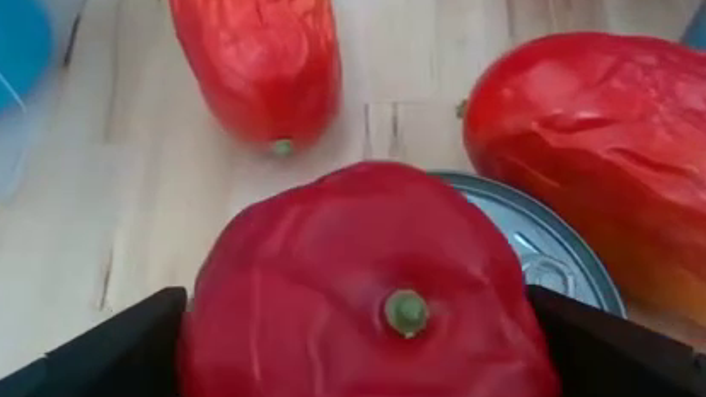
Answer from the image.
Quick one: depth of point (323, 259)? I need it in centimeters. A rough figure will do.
Roughly 8 centimeters.
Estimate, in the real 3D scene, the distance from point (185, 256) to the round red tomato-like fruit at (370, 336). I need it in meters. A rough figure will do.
Roughly 0.12 meters.
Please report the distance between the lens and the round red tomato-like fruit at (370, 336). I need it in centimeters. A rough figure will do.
Roughly 8 centimeters.
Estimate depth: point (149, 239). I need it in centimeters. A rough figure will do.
Roughly 18 centimeters.
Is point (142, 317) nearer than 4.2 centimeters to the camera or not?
No.
